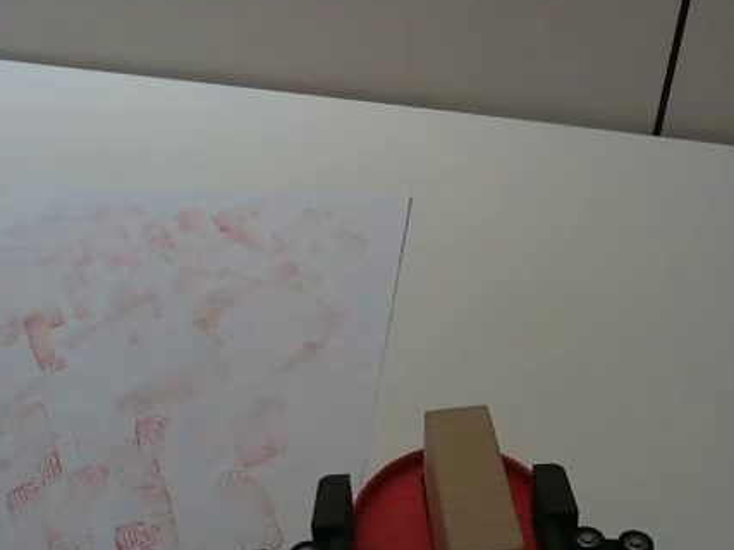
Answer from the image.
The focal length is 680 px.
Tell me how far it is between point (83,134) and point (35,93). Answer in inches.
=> 3.3 inches or so.
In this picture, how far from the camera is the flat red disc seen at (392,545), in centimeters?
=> I'd say 19.5 centimeters.
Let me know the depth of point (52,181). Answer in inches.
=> 15.5 inches.
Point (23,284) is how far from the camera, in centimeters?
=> About 32.2 centimeters from the camera.
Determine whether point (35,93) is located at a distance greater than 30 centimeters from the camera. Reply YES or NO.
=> YES
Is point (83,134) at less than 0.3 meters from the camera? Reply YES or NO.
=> NO
